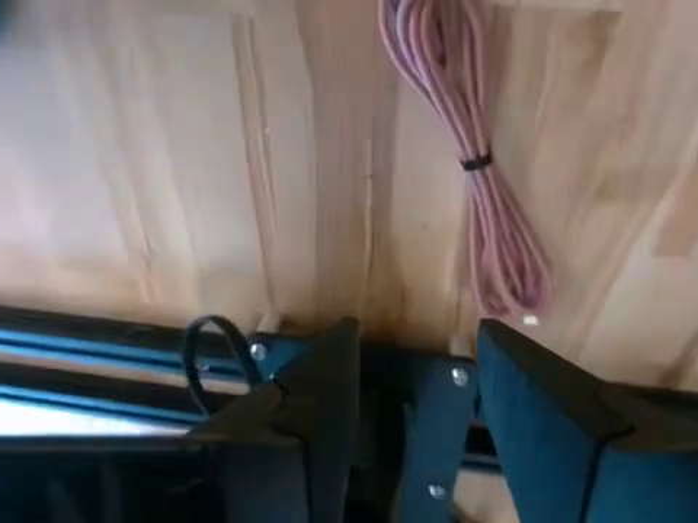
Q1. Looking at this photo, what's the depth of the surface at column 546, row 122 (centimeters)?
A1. 18.7cm

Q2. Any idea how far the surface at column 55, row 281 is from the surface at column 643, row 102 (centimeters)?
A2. 31.1cm

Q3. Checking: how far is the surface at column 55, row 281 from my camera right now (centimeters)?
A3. 28.0cm

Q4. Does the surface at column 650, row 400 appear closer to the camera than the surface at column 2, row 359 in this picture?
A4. yes

